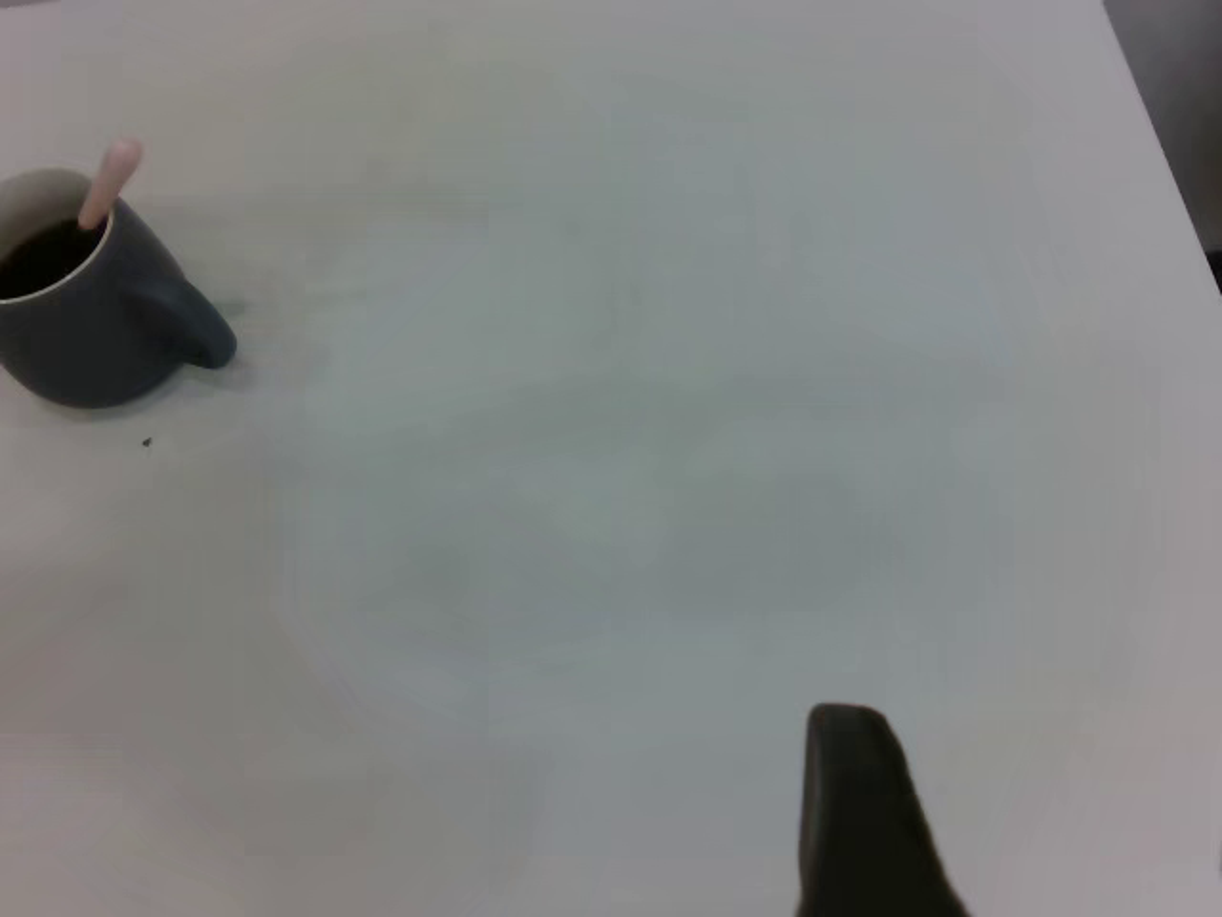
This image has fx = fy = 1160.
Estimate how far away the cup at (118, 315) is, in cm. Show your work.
True size ≈ 10.0 cm
Opposite edges: (118, 201), (118, 404)
Apparent size = 404 - 201 = 203 px
Distance = focal length · true size / apparent size = 1160 · 10.0 / 203 = 57.1 cm
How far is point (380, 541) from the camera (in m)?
0.53
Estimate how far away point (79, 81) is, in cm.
69.1
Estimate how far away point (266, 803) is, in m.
0.47
